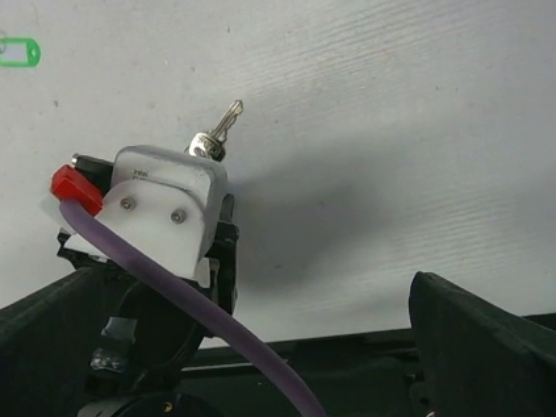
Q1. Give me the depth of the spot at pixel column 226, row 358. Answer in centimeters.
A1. 40.8

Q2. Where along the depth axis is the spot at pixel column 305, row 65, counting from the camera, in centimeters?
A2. 32.8

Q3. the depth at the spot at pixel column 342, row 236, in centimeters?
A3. 34.6

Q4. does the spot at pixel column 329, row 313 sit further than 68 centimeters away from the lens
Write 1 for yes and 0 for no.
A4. 0

